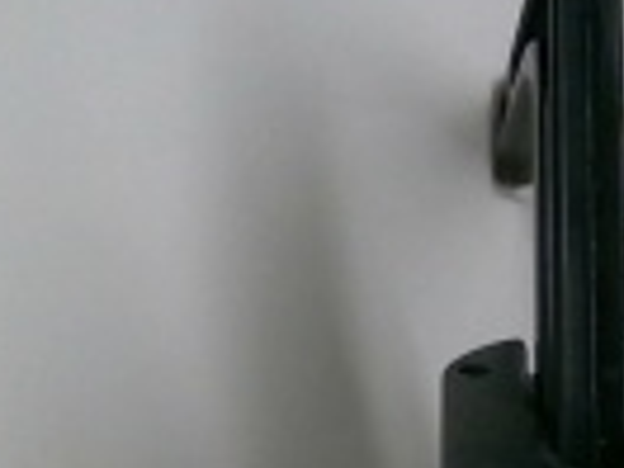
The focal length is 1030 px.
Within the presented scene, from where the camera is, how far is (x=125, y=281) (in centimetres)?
17.9

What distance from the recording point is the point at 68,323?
17.5 cm

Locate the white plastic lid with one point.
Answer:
(144,262)

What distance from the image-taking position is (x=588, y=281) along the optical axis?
0.089 metres

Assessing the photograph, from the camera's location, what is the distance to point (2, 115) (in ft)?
0.595

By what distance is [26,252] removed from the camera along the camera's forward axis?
0.176 metres

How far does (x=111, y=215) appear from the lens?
18.2 centimetres
